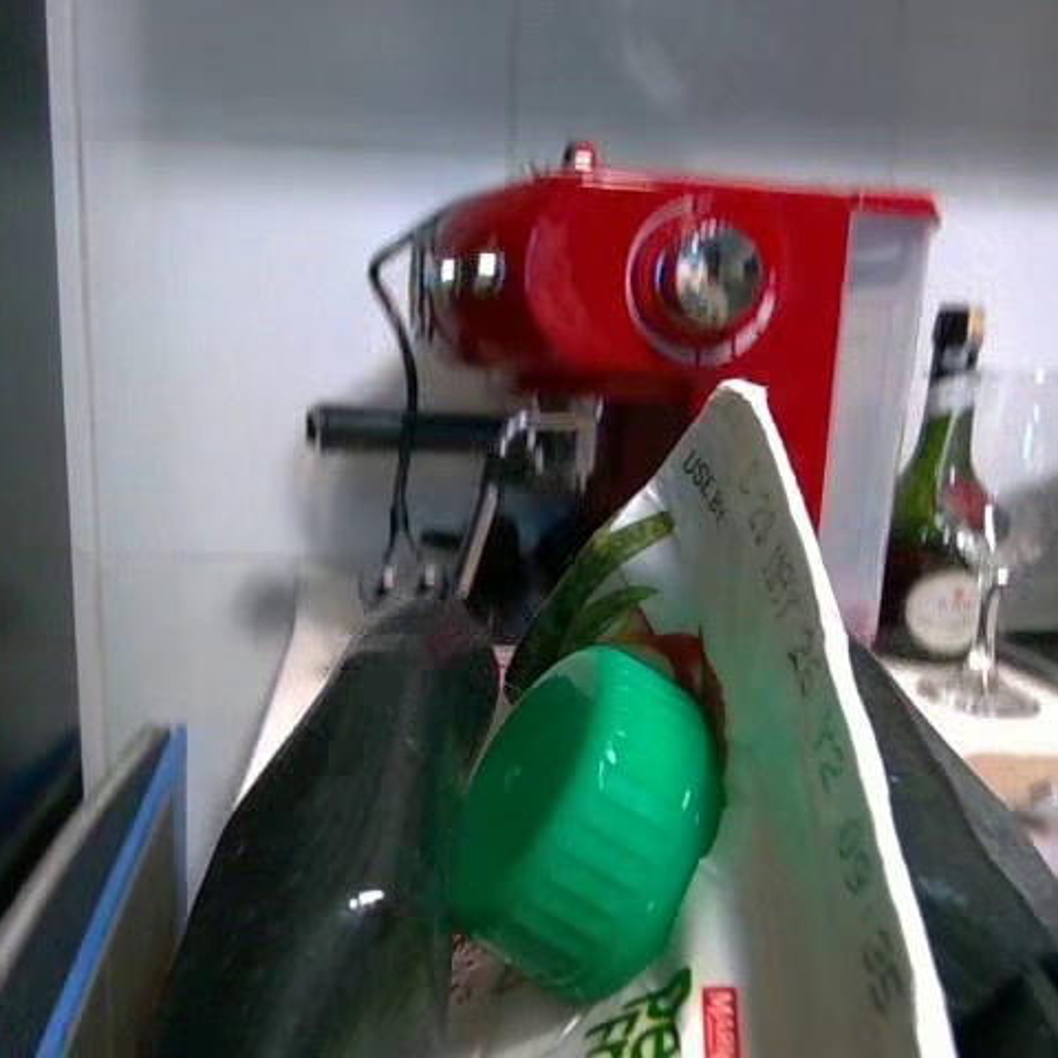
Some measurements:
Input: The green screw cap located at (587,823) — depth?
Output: 7.3 centimeters
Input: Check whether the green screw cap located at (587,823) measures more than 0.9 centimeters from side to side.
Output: Yep
